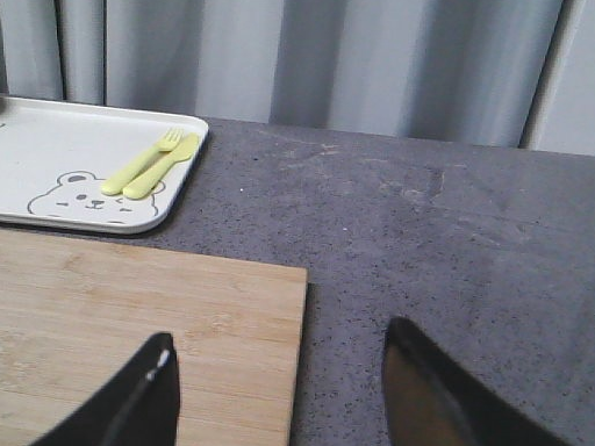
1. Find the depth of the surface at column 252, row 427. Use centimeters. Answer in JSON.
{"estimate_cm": 30.5}
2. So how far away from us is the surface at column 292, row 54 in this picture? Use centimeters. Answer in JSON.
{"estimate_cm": 71.9}
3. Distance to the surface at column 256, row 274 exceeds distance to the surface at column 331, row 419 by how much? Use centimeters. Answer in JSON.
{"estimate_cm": 8.7}
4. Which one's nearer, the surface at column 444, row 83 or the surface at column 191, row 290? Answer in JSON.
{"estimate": "surface at column 191, row 290"}
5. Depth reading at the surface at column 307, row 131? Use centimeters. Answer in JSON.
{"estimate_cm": 73.0}
